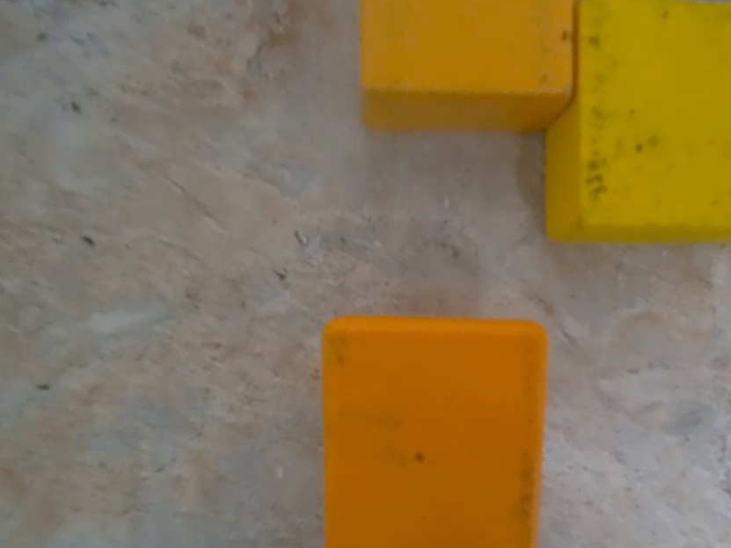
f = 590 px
Q1. distance from the spot at (520, 300) to the spot at (89, 383)?
(A) 0.035 m
(B) 0.066 m
(C) 0.018 m
(D) 0.125 m
A1. (B) 0.066 m

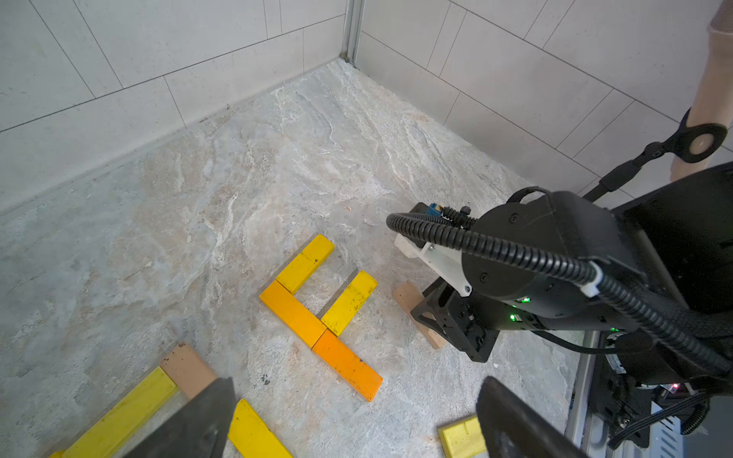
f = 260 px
Q2. distance from the spot at (543, 258) to the spot at (102, 125)?
(A) 0.763 m
(B) 0.540 m
(C) 1.527 m
(D) 1.080 m
A2. (B) 0.540 m

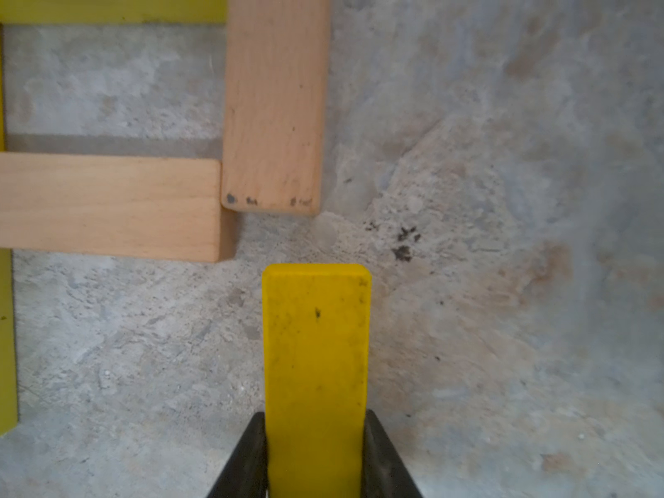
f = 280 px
Q3. distance from the spot at (519, 36) to the spot at (52, 128)?
(A) 0.163 m
(B) 0.678 m
(C) 0.332 m
A3. (A) 0.163 m

